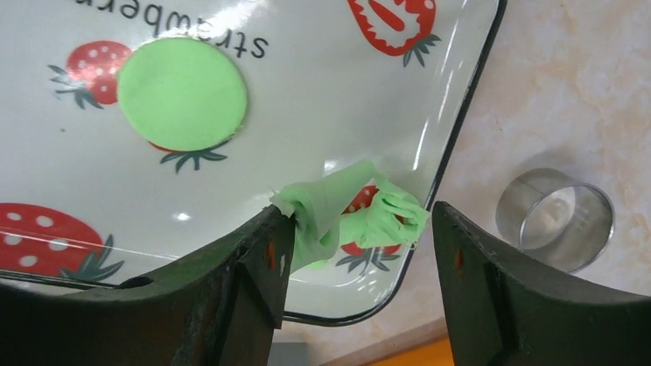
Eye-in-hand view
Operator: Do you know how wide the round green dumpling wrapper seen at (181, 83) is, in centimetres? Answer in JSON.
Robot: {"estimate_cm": 6.7}
